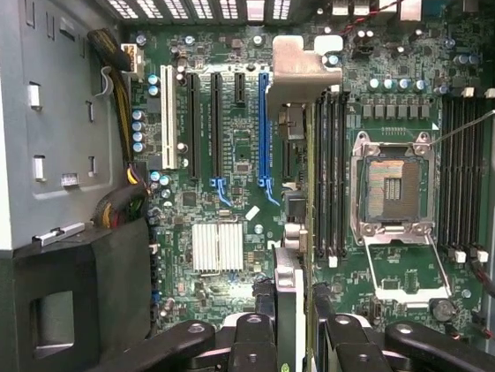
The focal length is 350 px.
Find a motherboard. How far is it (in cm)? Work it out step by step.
Location: (225, 171)
Edge pixels: (147, 164), (488, 172)
Apparent span = √((488 - 147)² + (172 - 164)²) = 341 px
True span ≈ 30.6 cm
Distance from the camera = focal length × true span / apparent span = 350 × 30.6 / 341 = 31.4 cm
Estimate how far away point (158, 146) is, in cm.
30.3
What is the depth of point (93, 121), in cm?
24.8
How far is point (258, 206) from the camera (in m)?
0.311
